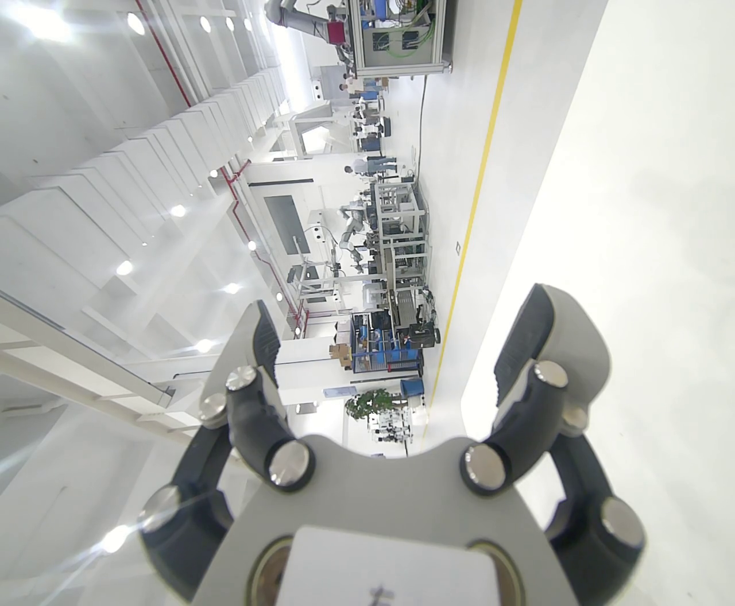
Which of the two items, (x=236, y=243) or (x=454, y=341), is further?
(x=236, y=243)

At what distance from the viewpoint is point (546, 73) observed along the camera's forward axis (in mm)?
1292

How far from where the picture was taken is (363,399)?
5.996 m

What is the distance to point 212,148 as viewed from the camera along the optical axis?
11.921ft

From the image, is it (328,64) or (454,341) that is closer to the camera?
(454,341)

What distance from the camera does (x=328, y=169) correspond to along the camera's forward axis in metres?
5.894

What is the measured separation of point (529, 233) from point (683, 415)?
0.818ft

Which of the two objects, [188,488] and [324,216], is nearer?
[188,488]

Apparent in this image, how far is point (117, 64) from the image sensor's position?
2.931 metres

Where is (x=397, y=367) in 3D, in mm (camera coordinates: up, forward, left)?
(-1940, 5891, -167)

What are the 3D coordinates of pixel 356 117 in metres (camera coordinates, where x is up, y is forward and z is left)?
(3.962, 6.092, 0.789)

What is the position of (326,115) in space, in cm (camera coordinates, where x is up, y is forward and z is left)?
(398.7, 604.9, 150.6)

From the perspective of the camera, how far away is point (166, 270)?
10.672 feet

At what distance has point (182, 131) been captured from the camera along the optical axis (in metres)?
3.164

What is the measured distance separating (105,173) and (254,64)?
13.960 ft

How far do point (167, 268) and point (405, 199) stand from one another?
359.4cm

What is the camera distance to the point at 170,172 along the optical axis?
3022 millimetres

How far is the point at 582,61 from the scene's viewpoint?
1074 mm

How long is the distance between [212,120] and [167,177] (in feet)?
4.183

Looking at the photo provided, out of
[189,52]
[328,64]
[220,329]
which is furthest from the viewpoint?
[328,64]

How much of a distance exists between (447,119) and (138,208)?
11.308 feet

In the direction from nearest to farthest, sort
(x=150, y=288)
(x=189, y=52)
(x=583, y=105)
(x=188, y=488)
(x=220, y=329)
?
1. (x=188, y=488)
2. (x=583, y=105)
3. (x=150, y=288)
4. (x=189, y=52)
5. (x=220, y=329)

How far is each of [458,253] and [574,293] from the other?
2621 millimetres
